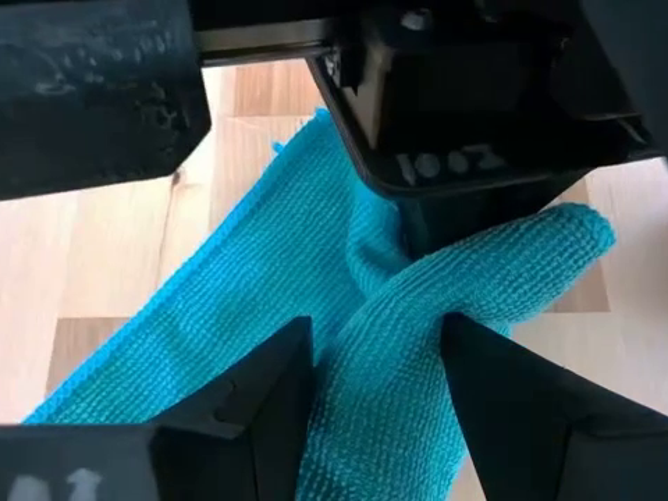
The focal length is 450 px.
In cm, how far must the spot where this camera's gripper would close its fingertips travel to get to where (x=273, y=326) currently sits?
2.6

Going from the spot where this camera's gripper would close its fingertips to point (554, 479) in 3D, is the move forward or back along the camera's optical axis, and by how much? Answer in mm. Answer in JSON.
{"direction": "back", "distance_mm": 49}

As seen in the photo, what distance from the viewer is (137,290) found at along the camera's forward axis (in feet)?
0.384

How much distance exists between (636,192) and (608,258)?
20 millimetres

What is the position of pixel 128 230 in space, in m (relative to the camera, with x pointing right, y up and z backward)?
(-0.055, 0.005, -0.121)

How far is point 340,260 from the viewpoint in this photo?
0.118m

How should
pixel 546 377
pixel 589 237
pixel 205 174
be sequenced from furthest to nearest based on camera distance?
pixel 205 174 → pixel 589 237 → pixel 546 377

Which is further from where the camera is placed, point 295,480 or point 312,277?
point 312,277

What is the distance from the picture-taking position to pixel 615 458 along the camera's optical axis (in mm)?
49

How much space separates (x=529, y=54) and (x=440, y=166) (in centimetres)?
2.0

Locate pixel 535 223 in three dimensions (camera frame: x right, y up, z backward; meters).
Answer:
(0.045, 0.006, -0.100)

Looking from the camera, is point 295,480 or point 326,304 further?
point 326,304

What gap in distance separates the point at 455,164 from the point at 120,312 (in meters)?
0.092

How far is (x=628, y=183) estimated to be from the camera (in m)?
0.118

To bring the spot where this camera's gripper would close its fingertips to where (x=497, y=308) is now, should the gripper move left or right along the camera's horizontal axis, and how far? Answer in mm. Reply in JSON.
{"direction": "right", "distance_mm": 26}

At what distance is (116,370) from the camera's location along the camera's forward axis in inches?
4.31

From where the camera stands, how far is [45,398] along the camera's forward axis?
0.112m

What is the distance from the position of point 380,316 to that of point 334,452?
31mm

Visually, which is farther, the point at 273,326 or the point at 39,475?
the point at 273,326

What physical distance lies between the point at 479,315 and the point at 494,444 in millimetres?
30

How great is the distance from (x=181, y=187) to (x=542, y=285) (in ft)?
0.312

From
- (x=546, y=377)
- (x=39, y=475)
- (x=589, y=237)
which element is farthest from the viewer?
(x=589, y=237)

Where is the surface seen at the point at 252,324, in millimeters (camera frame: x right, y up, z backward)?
(-21, -19, -113)

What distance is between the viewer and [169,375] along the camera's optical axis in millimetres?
109

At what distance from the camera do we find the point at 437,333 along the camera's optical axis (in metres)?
0.102

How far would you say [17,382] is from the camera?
0.373 ft

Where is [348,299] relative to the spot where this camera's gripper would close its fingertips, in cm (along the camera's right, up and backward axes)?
(-0.6, 0.8, -0.5)
